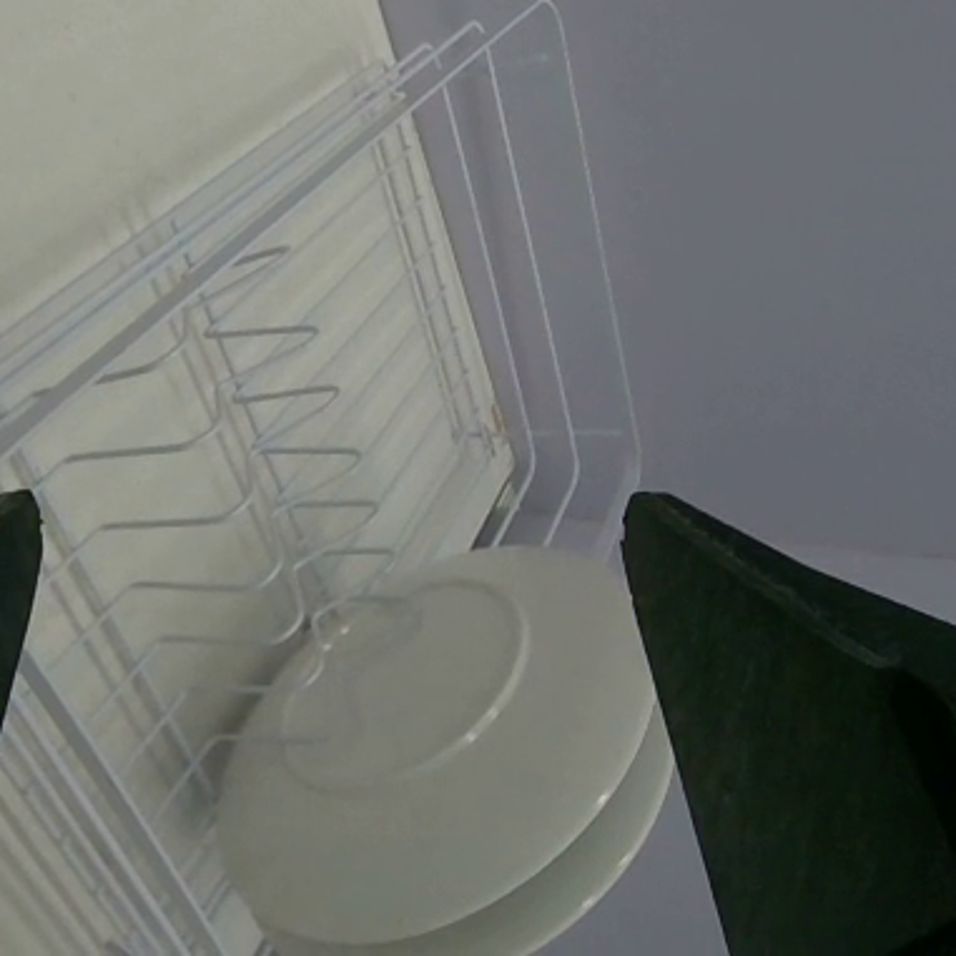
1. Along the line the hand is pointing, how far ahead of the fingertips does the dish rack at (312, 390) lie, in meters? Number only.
0.249
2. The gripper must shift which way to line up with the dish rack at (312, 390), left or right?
left
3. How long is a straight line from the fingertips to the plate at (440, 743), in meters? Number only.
0.229
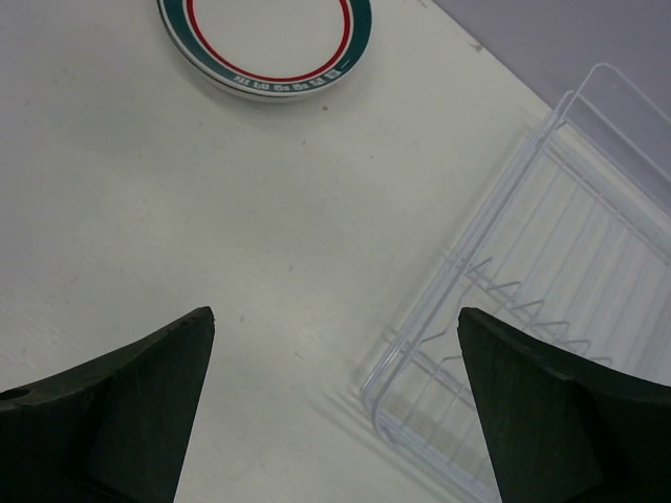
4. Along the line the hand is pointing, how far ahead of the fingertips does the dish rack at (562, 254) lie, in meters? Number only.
0.232
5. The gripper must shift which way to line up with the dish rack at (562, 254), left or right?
right
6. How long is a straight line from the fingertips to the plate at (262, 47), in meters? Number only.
0.368
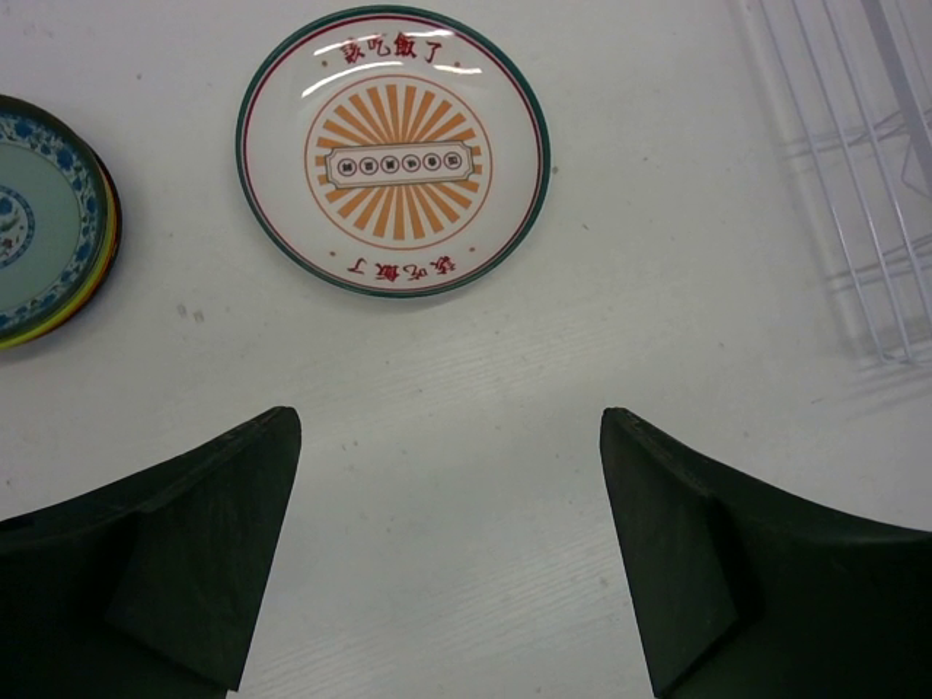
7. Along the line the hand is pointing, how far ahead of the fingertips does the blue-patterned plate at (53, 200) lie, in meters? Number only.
0.200
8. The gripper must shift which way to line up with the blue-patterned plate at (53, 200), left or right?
left
